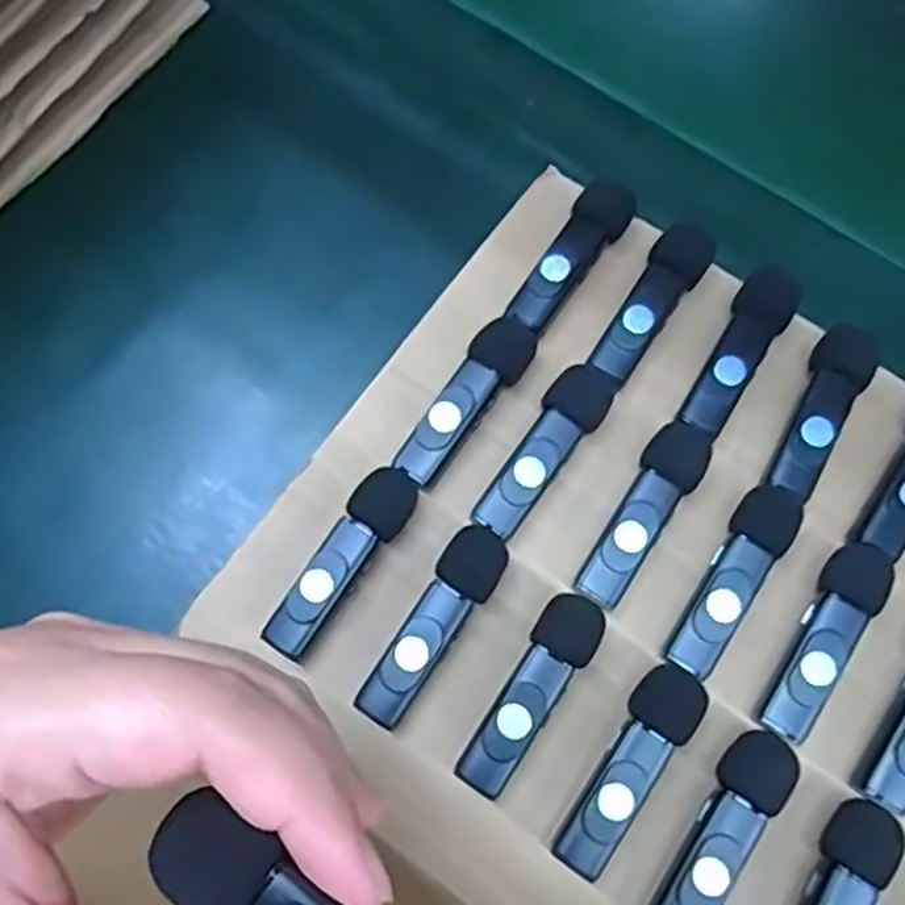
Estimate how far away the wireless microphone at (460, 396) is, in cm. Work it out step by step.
Edges: (522, 324), (409, 476)
Actual size across the view ≈ 6.2 cm
Size in pixels = √((522 − 409)² + (476 − 324)²) = 189 px
Focal length ≈ 820 px
Depth = focal length × actual size ÷ size in pixels = 820 × 6.2 ÷ 189 = 26.9 cm
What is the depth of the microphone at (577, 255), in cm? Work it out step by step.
Edges: (620, 184), (528, 328)
Actual size across the view ≈ 6.0 cm
Size in pixels = √((620 − 528)² + (328 − 184)²) = 171 px
Depth = focal length × actual size ÷ size in pixels = 820 × 6.0 ÷ 171 = 28.8 cm
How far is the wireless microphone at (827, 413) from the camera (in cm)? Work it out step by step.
Edges: (861, 329), (777, 487)
Actual size across the view ≈ 5.8 cm
Size in pixels = √((861 − 777)² + (487 − 329)²) = 179 px
Depth = focal length × actual size ÷ size in pixels = 820 × 5.8 ÷ 179 = 26.6 cm
